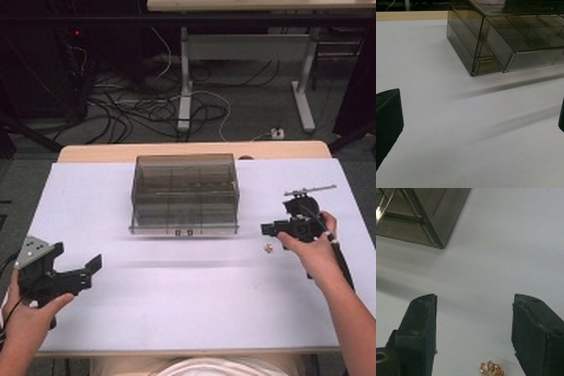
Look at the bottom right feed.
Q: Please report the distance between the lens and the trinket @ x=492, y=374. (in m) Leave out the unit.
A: 0.15
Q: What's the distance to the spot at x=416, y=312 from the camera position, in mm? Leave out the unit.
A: 85
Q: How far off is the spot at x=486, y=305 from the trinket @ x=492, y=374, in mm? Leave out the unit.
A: 47
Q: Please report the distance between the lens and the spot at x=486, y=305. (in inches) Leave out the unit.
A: 7
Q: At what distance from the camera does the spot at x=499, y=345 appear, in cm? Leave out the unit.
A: 16
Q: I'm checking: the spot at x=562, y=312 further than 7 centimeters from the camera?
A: Yes.
